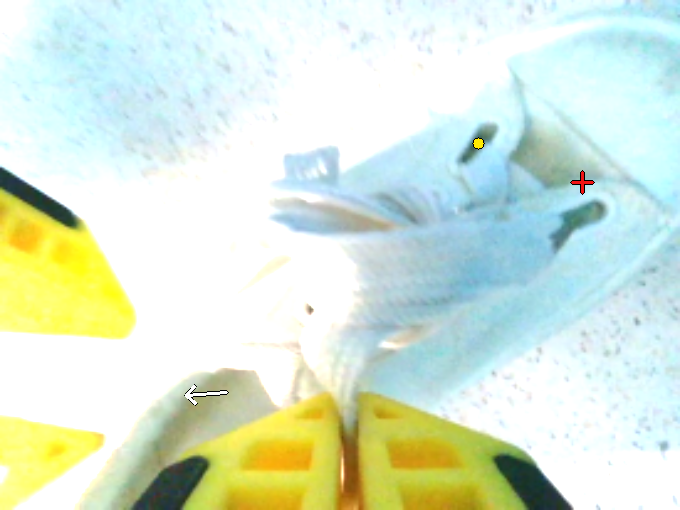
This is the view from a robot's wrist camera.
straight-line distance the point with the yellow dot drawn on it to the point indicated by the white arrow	11.4 centimetres
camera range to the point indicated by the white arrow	11.9 centimetres
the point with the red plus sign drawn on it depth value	11.8 centimetres
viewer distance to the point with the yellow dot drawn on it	12.6 centimetres
